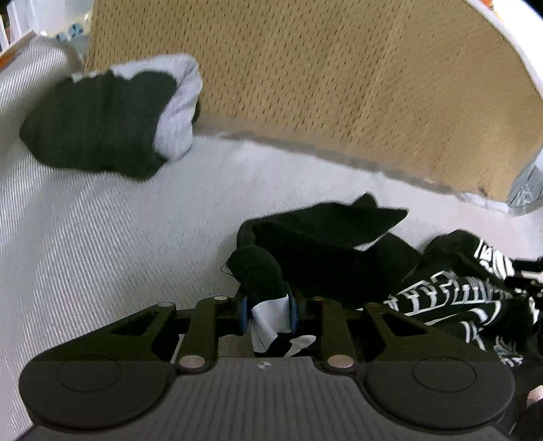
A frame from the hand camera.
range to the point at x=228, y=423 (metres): 0.038
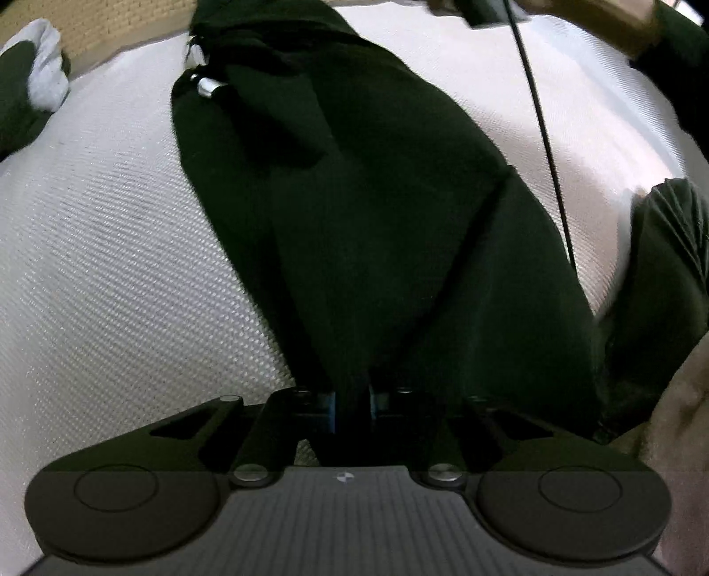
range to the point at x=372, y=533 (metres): 0.042
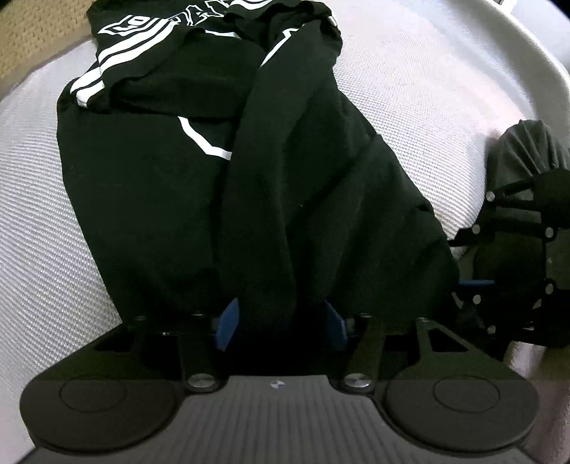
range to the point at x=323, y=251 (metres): 0.136
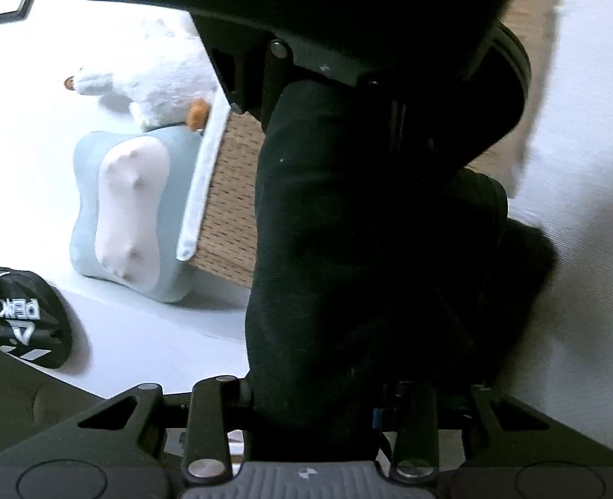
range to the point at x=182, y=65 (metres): 0.463
